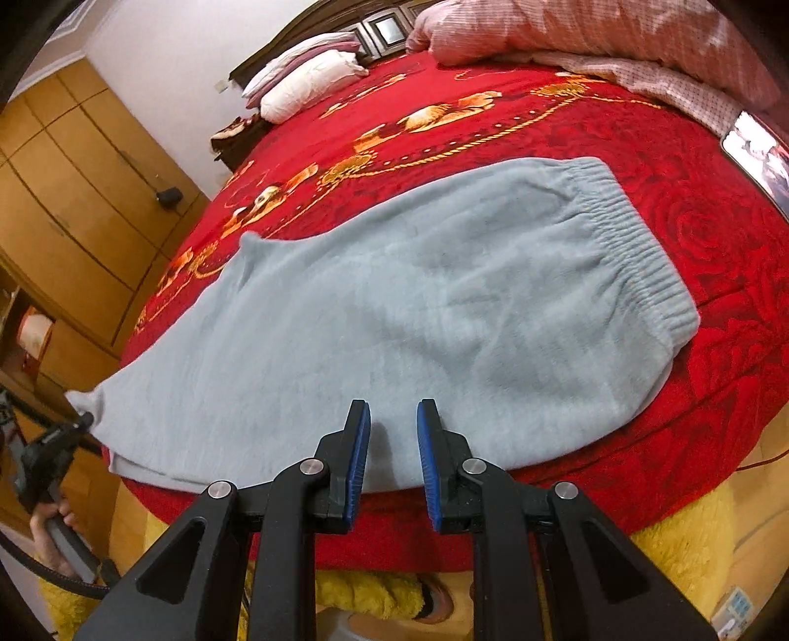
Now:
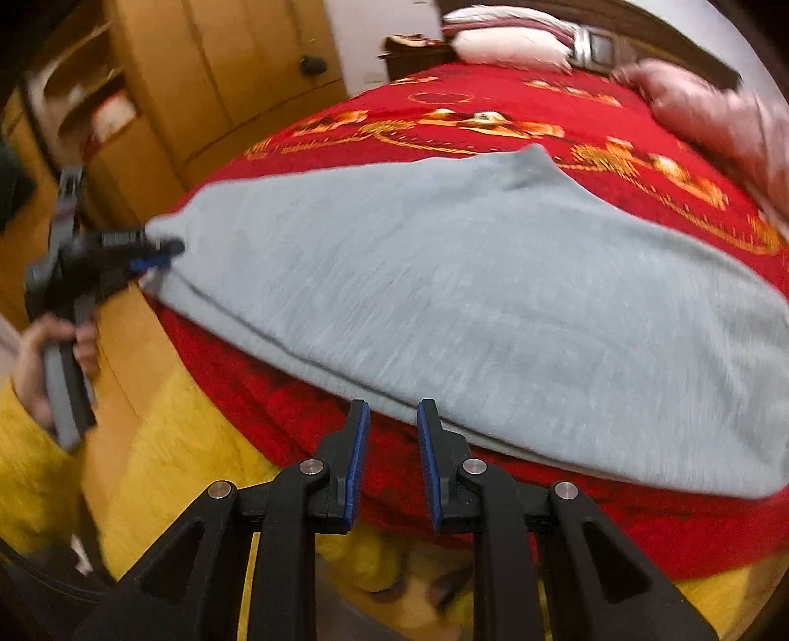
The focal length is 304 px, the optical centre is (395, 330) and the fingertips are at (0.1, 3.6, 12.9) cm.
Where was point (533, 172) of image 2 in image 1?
[248, 260]
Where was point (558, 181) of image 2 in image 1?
[267, 252]
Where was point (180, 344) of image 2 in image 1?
[141, 498]
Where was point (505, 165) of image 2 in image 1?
[237, 265]
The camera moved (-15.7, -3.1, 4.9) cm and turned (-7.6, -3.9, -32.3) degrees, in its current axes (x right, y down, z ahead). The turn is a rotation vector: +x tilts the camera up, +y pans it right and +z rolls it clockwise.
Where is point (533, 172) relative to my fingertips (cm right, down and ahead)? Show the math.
Same point in image 1: (248, 260)
Lens distortion: too large to triangulate
Depth ≈ 19.1 cm
Right of the camera ≈ 10.5 cm
Down from the camera ≈ -12.0 cm
Offset = (right, down, depth) - fingertips = (10.5, -12.0, 19.1) - (0.1, 3.6, 12.9) = (10.4, -15.6, 6.2) cm
If I closed now, would that point be between the fingertips? no
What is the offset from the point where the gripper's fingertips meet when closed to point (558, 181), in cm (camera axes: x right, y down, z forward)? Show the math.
Same point in image 1: (267, 252)
Lens distortion: too large to triangulate
Depth ≈ 18.4 cm
Right of the camera ≈ 12.3 cm
Down from the camera ≈ -11.2 cm
Offset = (right, down, depth) - fingertips = (12.3, -11.2, 18.4) - (0.1, 3.6, 12.9) = (12.2, -14.8, 5.5) cm
If I closed now, would that point be between the fingertips? no
